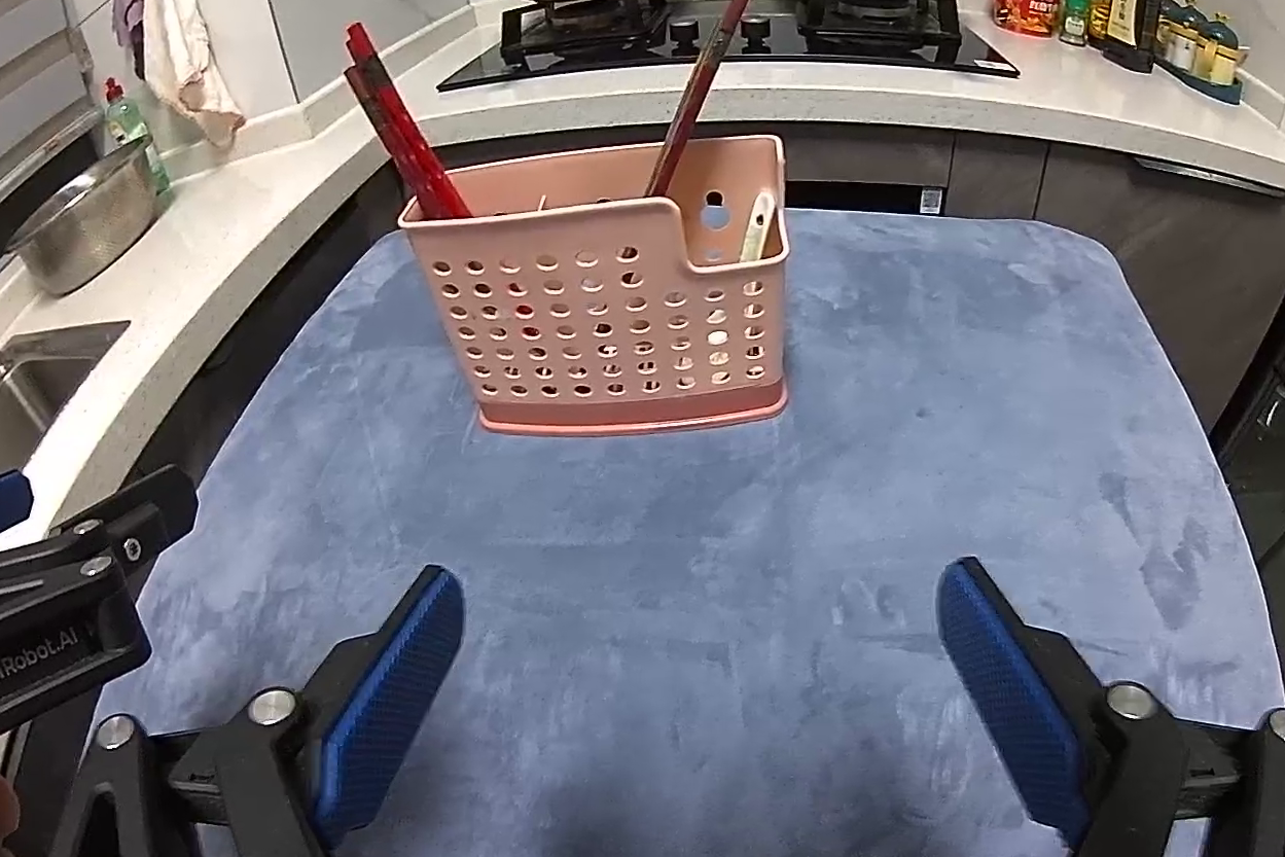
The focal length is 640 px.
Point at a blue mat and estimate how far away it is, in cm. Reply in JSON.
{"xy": [958, 429], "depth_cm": 34.7}
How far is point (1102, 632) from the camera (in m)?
0.251
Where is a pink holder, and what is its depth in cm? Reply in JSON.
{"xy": [596, 317], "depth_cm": 30.7}
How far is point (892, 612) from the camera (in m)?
0.276
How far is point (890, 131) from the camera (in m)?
0.645
